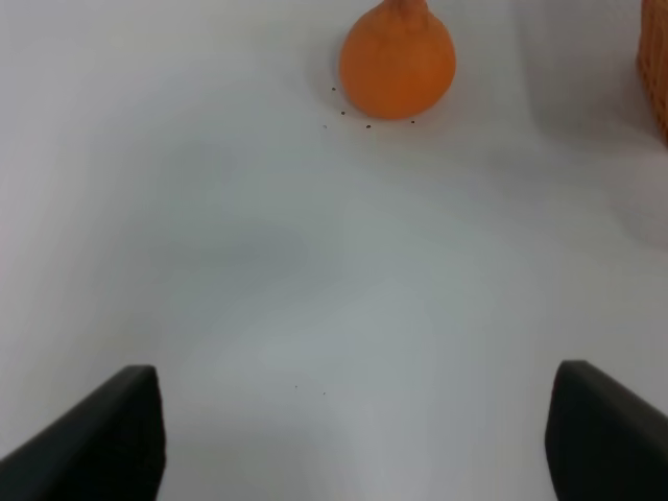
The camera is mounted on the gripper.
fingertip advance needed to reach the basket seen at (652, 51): 37 cm.
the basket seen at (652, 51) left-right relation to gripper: Right.
